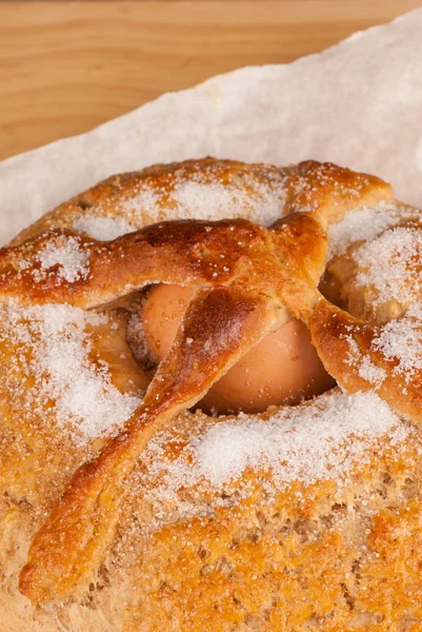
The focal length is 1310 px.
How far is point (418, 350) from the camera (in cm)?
35.0
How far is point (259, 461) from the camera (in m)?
0.35
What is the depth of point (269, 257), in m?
0.36
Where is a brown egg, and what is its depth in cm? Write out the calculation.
Location: (256, 369)
Edge pixels: (142, 316), (325, 390)
Apparent size = √((325 − 142)² + (390 − 316)²) = 197 px
Physical size ≈ 5.5 cm
Depth = focal length × physical size / apparent size = 1310 × 5.5 / 197 = 36.6 cm
